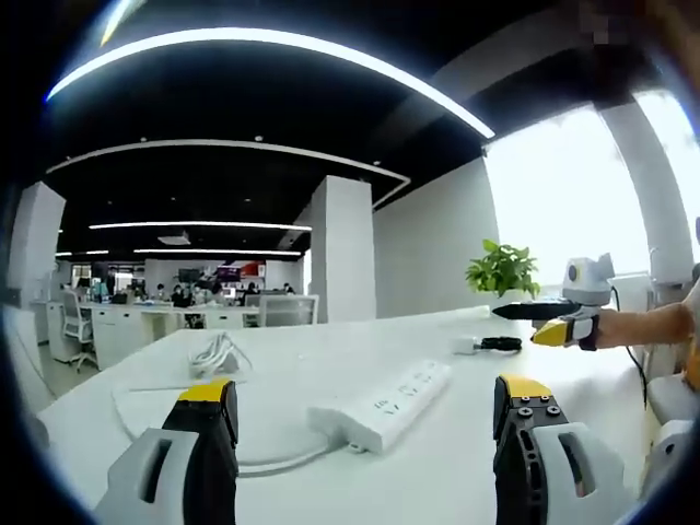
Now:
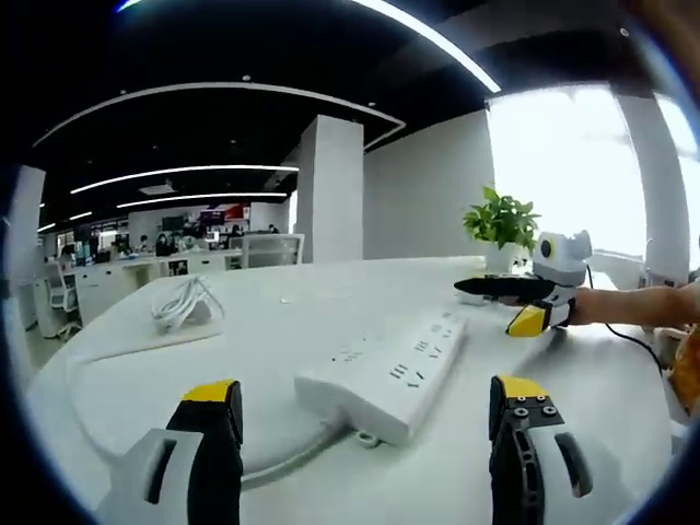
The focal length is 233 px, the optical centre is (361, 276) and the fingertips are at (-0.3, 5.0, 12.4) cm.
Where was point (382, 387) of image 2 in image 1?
[367, 412]
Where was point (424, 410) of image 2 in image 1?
[398, 431]
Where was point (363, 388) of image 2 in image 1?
[356, 413]
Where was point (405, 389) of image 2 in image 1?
[383, 415]
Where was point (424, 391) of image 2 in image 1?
[399, 417]
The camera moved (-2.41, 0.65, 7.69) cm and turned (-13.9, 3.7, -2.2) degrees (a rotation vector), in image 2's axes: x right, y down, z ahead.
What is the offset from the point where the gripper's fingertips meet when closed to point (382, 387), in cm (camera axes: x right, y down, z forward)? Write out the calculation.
Match in image 1: (367, 412)
Lens distortion: too large to triangulate
Depth by eye: about 13.2 cm
Right of the camera: about 1.3 cm
Down from the camera: about 6.9 cm
From the fingertips = (right, down, depth) - fingertips = (1.3, 6.9, 13.2) - (-0.3, 5.0, 12.4) = (1.6, 1.9, 0.8) cm
Would closing now pinch that exact spot? no
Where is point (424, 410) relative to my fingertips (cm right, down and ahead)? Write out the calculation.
Match in image 1: (398, 431)
Lens distortion: too large to triangulate
Depth by eye: about 13.1 cm
Right of the camera: about 4.2 cm
Down from the camera: about 8.8 cm
From the fingertips = (right, down, depth) - fingertips = (4.2, 8.8, 13.1) - (-0.3, 5.0, 12.4) = (4.5, 3.8, 0.7) cm
Would closing now pinch that exact spot? no
